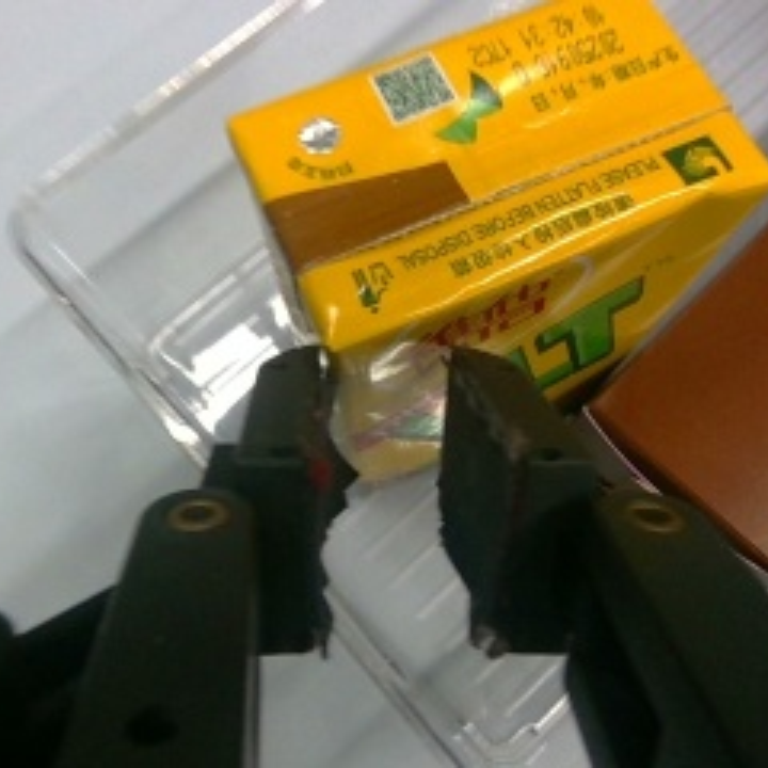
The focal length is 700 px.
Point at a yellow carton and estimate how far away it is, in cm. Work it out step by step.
Pixel: (510, 184)
Edges: (299, 300), (742, 135)
Apparent span = √((742 - 299)² + (300 - 135)²) = 473 px
Real span ≈ 7.5 cm
Distance from the camera = focal length · real span / apparent span = 700 · 7.5 / 473 = 11.1 cm
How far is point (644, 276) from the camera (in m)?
0.124
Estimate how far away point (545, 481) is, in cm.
7.5
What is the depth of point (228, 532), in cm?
7.0
